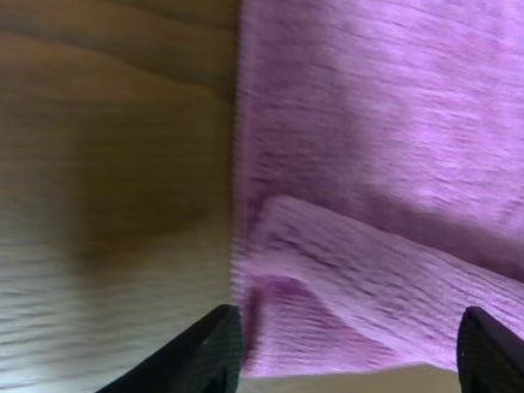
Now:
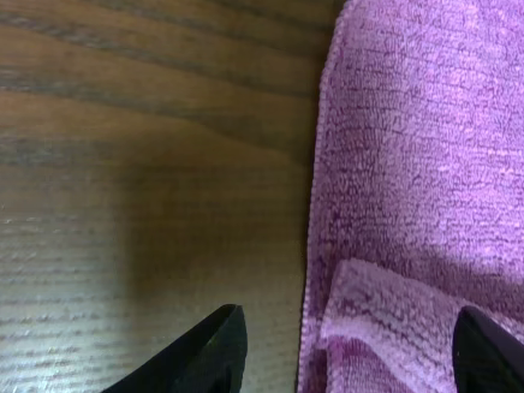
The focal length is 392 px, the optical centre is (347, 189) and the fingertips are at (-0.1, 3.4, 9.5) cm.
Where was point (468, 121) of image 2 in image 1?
[402, 59]
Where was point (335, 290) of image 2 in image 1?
[263, 228]
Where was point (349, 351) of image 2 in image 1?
[283, 290]
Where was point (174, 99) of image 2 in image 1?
[82, 27]
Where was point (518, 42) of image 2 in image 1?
out of view
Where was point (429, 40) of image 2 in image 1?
out of view
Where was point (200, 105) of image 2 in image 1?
[110, 34]
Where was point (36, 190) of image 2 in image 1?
out of view
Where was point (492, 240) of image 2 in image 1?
[429, 180]
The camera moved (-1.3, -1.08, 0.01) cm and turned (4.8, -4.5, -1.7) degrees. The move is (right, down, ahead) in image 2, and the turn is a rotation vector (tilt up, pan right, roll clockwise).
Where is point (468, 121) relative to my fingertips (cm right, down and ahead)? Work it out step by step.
Same point in image 1: (402, 59)
Lens distortion: small
Corrected for the turn = (402, 59) rotated by (-4.8, 4.5, 1.7) degrees = (435, 95)
Disparity in x = 435 - 468 = -33 px
Pixels from centre = 435 - 347 = 88 px
Depth = (focal length * move right - pixels from centre * move ahead) / disparity = (392 * (-1.3) - 88 * 0.01) / (-33) = (-509.6 - 0.88) / (-33) = -510.48 / (-33) = 15.5 cm
Right of the camera = (x - centre x) * depth / focal length = (468 - 347) * 15.5 / 392 = 4.8 cm
Down from the camera = (y - centre y) * depth / focal length = (121 - 189) * 15.5 / 392 = -2.7 cm
Offset = (right, down, depth) - fingertips = (4.8, -2.7, 15.5) - (-0.1, 3.4, 9.5) = (4.9, -6.1, 6.0) cm
Between the fingers? no
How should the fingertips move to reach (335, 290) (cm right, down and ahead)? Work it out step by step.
Same point in image 1: (263, 228)
Lens distortion: small
Corrected for the turn = (263, 228) rotated by (-4.8, 4.5, 1.7) degrees = (292, 259)
Disparity in x = 292 - 335 = -43 px
Pixels from centre = 292 - 347 = -55 px
Depth = (focal length * move right - pixels from centre * move ahead) / disparity = (392 * (-1.3) - (-55) * 0.01) / (-43) = (-509.6 - (-0.55)) / (-43) = -509.05 / (-43) = 11.8 cm
Right of the camera = (x - centre x) * depth / focal length = (335 - 347) * 11.8 / 392 = -0.4 cm
Down from the camera = (y - centre y) * depth / focal length = (290 - 189) * 11.8 / 392 = 3.0 cm
Offset = (right, down, depth) - fingertips = (-0.4, 3.0, 11.8) - (-0.1, 3.4, 9.5) = (-0.3, -0.4, 2.3) cm
Between the fingers? no
